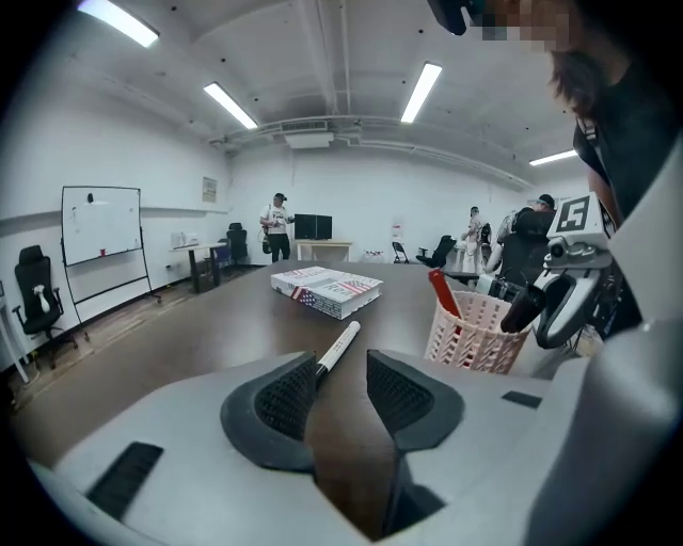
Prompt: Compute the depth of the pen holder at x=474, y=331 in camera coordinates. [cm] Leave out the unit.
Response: 8.9

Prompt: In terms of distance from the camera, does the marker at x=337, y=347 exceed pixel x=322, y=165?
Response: No

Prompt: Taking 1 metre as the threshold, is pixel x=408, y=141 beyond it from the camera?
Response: Yes

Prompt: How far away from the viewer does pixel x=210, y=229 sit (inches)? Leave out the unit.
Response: 122.8

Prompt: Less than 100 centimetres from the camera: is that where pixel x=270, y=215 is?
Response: No

